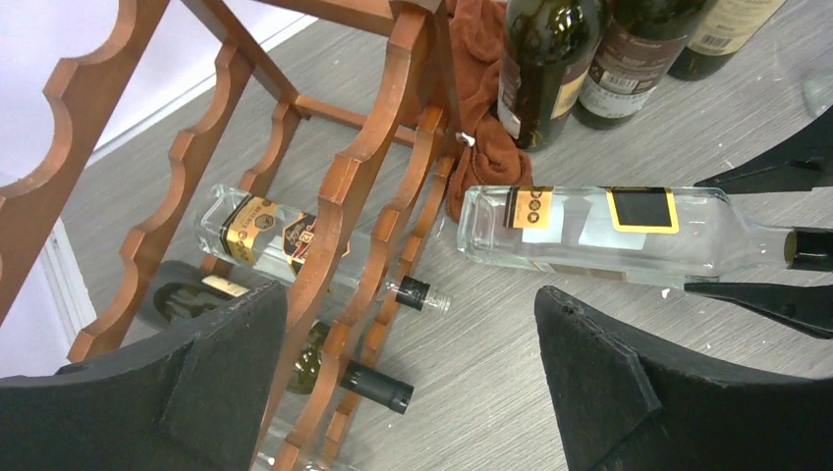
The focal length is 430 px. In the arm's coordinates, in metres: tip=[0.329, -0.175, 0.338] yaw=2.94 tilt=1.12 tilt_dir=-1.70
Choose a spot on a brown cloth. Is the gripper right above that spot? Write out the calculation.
Brown cloth: pixel (495, 164)
Going straight down, the gripper lands at: (460, 325)
Error right in the image ≈ 0.044 m
Error up in the image ≈ 0.164 m
Image right, in the arm's axes = (cos(yaw), sin(yaw)) = (cos(2.94), sin(2.94)) = (-0.980, 0.200)
Image up, in the arm's axes = (-sin(yaw), cos(yaw)) = (-0.200, -0.980)
Move = error right × image right + error up × image up = 0.044 × (-0.980, 0.200) + 0.164 × (-0.200, -0.980) = (-0.076, -0.152) m
Goal = tip + move = (0.329, -0.175) + (-0.076, -0.152) = (0.253, -0.327) m
Distance to move = √((-0.076)² + (-0.152)²) = 0.170 m
Lined up (within 0.02 m)? 0.170 ≥ 0.02, so no
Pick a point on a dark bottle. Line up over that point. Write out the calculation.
Dark bottle: pixel (186, 293)
Going straight down, the gripper lands at: (460, 325)
Error right in the image ≈ -0.268 m
Error up in the image ≈ 0.030 m
Image right, in the arm's axes = (cos(yaw), sin(yaw)) = (cos(2.94), sin(2.94)) = (-0.980, 0.200)
Image up, in the arm's axes = (-sin(yaw), cos(yaw)) = (-0.200, -0.980)
Move = error right × image right + error up × image up = -0.268 × (-0.980, 0.200) + 0.030 × (-0.200, -0.980) = (0.257, -0.083) m
Goal = tip + move = (0.329, -0.175) + (0.257, -0.083) = (0.586, -0.258) m
Distance to move = √(0.257² + (-0.083)²) = 0.270 m
Already lined up (within 0.02 m)? 0.270 ≥ 0.02, so no
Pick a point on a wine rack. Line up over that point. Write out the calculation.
Wine rack: pixel (87, 80)
Going straight down, the gripper lands at: (460, 325)
Error right in the image ≈ -0.226 m
Error up in the image ≈ 0.150 m
Image right, in the arm's axes = (cos(yaw), sin(yaw)) = (cos(2.94), sin(2.94)) = (-0.980, 0.200)
Image up, in the arm's axes = (-sin(yaw), cos(yaw)) = (-0.200, -0.980)
Move = error right × image right + error up × image up = -0.226 × (-0.980, 0.200) + 0.150 × (-0.200, -0.980) = (0.191, -0.192) m
Goal = tip + move = (0.329, -0.175) + (0.191, -0.192) = (0.520, -0.367) m
Distance to move = √(0.191² + (-0.192)²) = 0.271 m
Already lined up (within 0.02 m)? 0.271 ≥ 0.02, so no
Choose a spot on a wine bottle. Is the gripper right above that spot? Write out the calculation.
Wine bottle: pixel (553, 28)
Going straight down, the gripper lands at: (460, 325)
Error right in the image ≈ 0.082 m
Error up in the image ≈ 0.194 m
Image right, in the arm's axes = (cos(yaw), sin(yaw)) = (cos(2.94), sin(2.94)) = (-0.980, 0.200)
Image up, in the arm's axes = (-sin(yaw), cos(yaw)) = (-0.200, -0.980)
Move = error right × image right + error up × image up = 0.082 × (-0.980, 0.200) + 0.194 × (-0.200, -0.980) = (-0.119, -0.174) m
Goal = tip + move = (0.329, -0.175) + (-0.119, -0.174) = (0.210, -0.349) m
Distance to move = √((-0.119)² + (-0.174)²) = 0.211 m
Lined up (within 0.02 m)? 0.211 ≥ 0.02, so no
